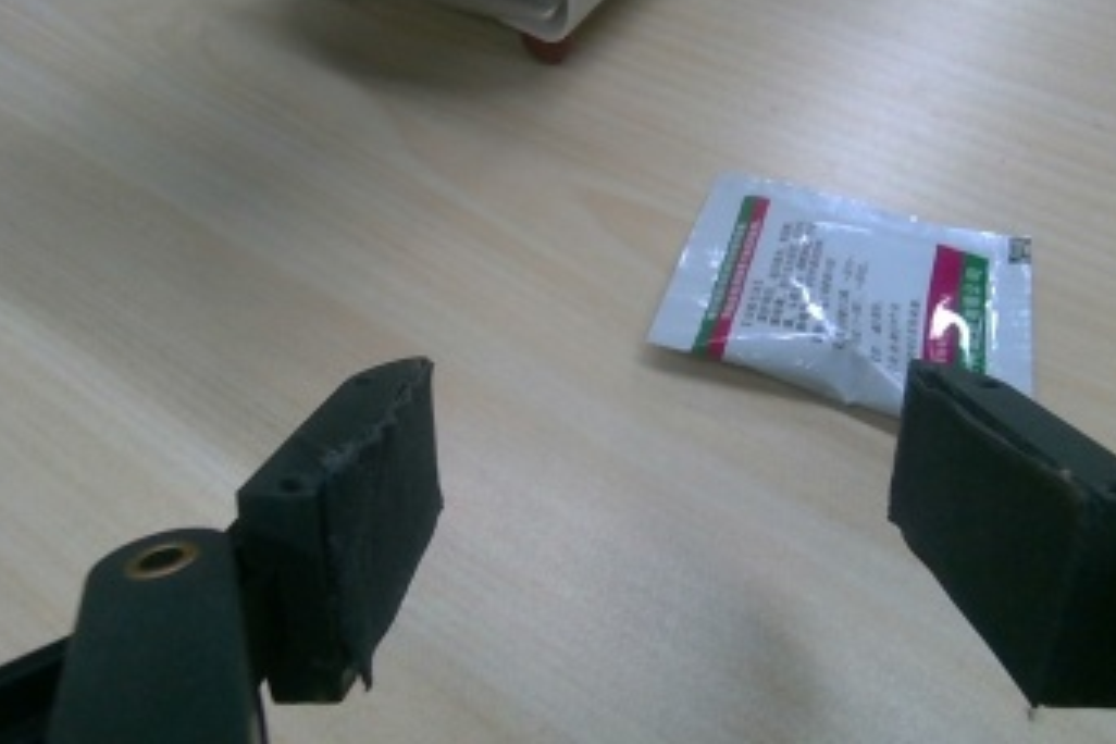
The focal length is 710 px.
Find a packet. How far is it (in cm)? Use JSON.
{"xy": [827, 288], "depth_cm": 16.8}
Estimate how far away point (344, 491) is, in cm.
6.9
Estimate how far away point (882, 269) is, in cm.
17.7
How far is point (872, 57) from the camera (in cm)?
23.8
